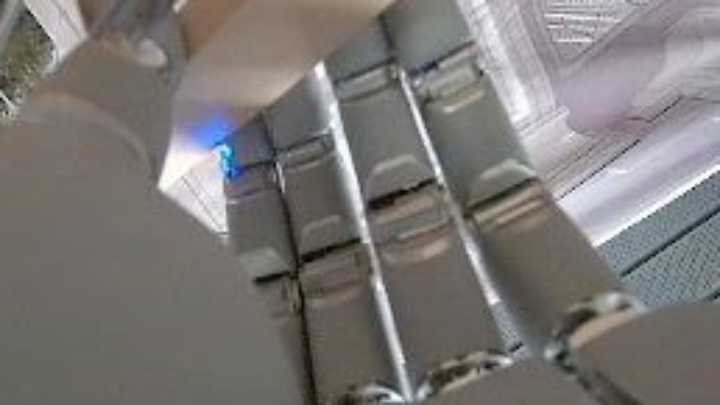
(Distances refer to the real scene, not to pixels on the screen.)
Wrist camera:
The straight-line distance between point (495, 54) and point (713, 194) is 52.4 inches.
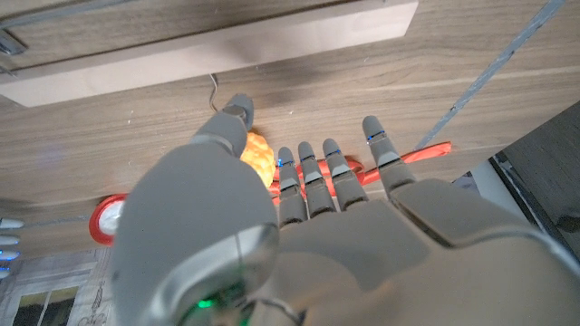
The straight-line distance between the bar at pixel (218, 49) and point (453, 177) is 25.4 inches.
